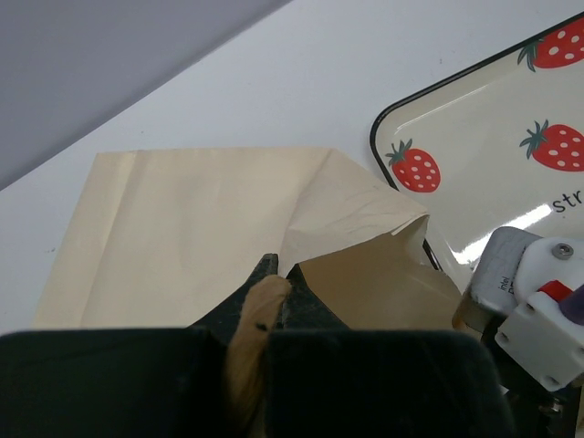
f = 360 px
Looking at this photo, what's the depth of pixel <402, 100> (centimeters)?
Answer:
Roughly 37.2 cm
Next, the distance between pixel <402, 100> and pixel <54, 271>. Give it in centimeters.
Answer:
Roughly 45.3 cm
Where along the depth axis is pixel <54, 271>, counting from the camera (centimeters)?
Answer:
Roughly 43.3 cm
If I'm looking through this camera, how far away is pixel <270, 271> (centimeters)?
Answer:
Roughly 12.4 cm
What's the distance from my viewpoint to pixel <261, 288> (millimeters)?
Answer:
Roughly 105 mm
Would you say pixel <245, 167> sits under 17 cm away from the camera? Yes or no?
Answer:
No
